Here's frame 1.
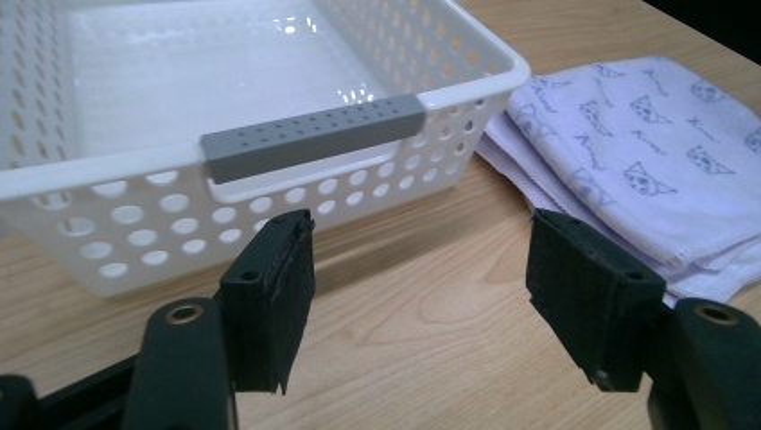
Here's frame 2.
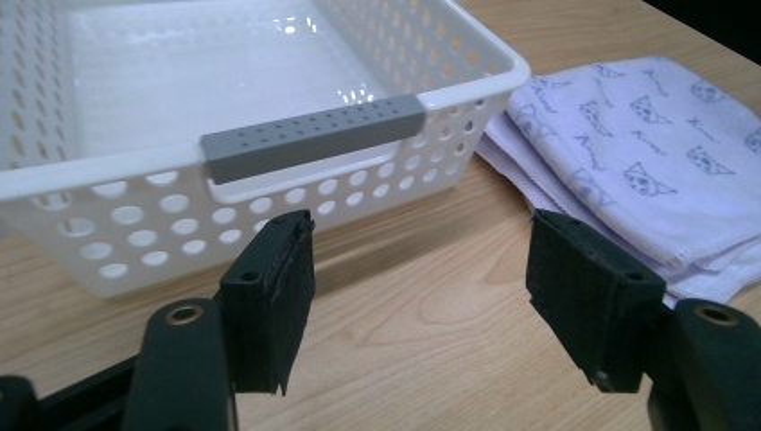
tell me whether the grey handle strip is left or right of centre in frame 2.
left
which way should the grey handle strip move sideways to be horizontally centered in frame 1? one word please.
right
